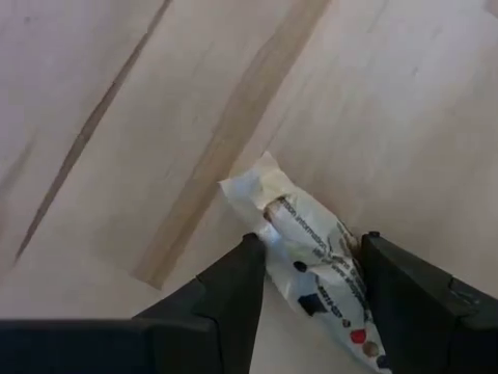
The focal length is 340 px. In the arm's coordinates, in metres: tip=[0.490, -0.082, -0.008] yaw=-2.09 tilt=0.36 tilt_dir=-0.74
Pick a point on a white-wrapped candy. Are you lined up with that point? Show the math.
White-wrapped candy: at (305, 255)
Going straight down, the gripper lands at: (314, 249)
Gap right in the picture ~ -0.005 m
Gap up in the picture ~ 0.001 m
Picture right, in the arm's axes = (cos(yaw), sin(yaw)) = (cos(-2.09), sin(-2.09)) = (-0.496, -0.868)
Picture up, in the arm's axes = (-sin(yaw), cos(yaw)) = (0.868, -0.496)
Move = gap right * picture right + gap up * picture up = -0.005 * (-0.496, -0.868) + 0.001 * (0.868, -0.496) = (0.003, 0.004) m
New position = tip + move = (0.490, -0.082) + (0.003, 0.004) = (0.493, -0.078) m
Distance to move = sqrt(0.003**2 + 0.004**2) = 0.005 m
Lined up (within 0.02 m)? 0.005 < 0.02, so yes
